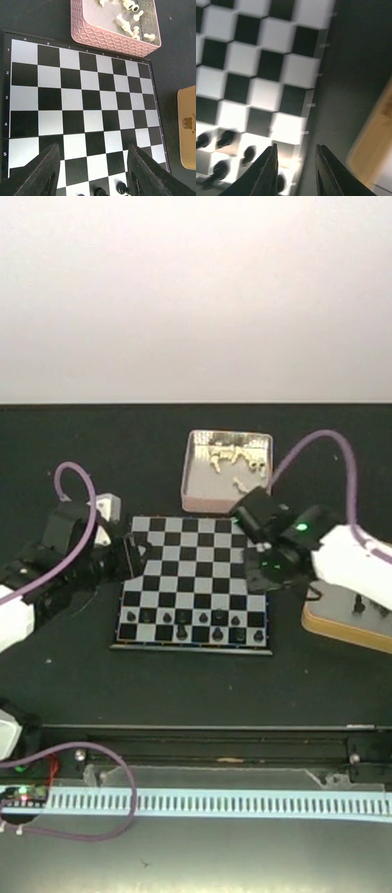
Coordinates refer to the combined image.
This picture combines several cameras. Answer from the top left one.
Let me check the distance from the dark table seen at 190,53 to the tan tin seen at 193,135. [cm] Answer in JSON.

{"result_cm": 26.5}

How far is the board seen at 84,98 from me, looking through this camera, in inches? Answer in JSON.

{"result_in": 9.4}

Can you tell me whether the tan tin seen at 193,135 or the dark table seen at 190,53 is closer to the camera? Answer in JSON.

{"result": "tan tin"}

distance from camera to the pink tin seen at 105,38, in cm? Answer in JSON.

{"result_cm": 27.3}

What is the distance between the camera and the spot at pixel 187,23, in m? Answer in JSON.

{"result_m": 0.511}

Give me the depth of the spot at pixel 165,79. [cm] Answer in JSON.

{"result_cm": 37.8}

